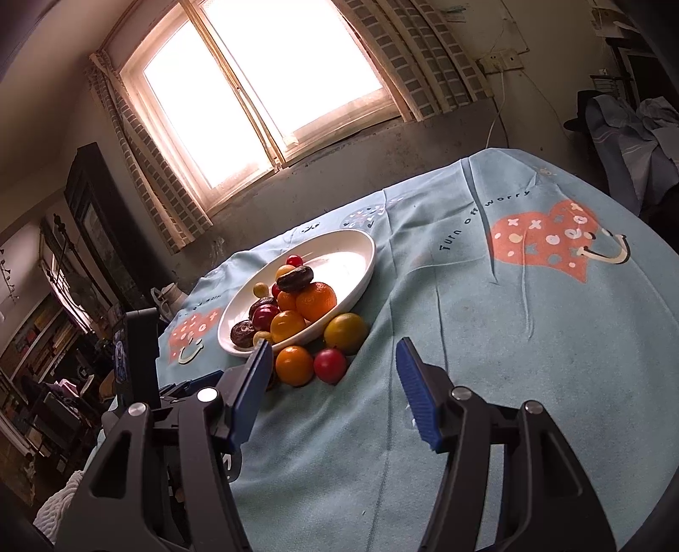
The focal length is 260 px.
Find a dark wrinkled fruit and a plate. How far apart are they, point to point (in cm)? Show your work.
Dark wrinkled fruit: at (298, 278), depth ≈ 28.4 cm
Plate: at (340, 257), depth ≈ 40.2 cm
Offset across the image ≈ 5.8 cm
Depth offset = 40.2 - 28.4 = 11.8 cm
Straight-line distance = sqrt(offset across the image^2 + depth offset^2) = sqrt(5.8^2 + 11.8^2) = 13.1 cm
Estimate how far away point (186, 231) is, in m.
1.137
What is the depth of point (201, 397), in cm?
7.2
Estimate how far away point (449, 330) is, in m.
0.192
